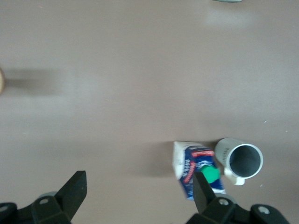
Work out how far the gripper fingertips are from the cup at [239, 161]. Roughly 16.5 inches.
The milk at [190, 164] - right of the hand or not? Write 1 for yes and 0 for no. 1
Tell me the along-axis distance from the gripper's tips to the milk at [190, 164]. Roughly 7.9 inches.
